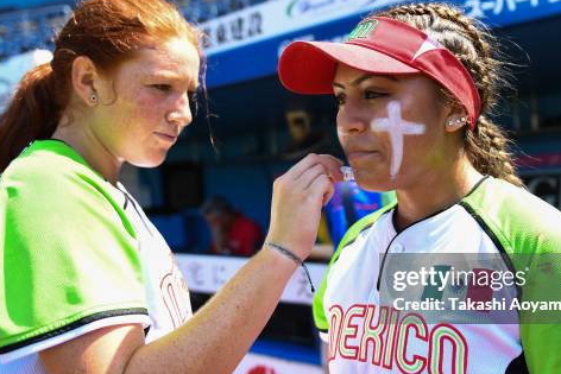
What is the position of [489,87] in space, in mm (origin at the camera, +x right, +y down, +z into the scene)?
(433, -208, 1336)

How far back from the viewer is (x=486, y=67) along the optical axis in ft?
4.36

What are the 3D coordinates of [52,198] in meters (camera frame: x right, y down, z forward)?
(-0.34, 0.02, 1.00)

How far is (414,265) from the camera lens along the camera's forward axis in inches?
48.9

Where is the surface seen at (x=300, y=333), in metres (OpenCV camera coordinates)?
(0.11, 0.85, 3.76)

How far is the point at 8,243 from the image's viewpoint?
97cm

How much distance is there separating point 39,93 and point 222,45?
322 cm

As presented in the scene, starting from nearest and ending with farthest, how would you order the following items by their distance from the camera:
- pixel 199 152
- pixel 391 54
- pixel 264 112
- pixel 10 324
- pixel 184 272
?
pixel 10 324, pixel 391 54, pixel 184 272, pixel 264 112, pixel 199 152

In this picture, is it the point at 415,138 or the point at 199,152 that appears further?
the point at 199,152

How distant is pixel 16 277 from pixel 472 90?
868 millimetres

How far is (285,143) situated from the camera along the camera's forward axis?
795 cm

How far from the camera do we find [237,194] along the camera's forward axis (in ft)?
29.2

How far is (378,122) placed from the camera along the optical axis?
1214 millimetres

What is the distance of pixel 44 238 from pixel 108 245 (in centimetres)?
9

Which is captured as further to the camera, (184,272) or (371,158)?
(184,272)

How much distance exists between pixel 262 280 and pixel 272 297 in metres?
0.03

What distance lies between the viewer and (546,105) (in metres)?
5.76

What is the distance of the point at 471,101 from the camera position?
4.07ft

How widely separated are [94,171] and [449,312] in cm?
69

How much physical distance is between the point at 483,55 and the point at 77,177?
2.73ft

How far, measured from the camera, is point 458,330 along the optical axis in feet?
3.70

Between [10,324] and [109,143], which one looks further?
[109,143]

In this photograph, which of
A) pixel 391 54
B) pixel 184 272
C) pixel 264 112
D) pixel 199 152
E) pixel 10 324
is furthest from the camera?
pixel 199 152
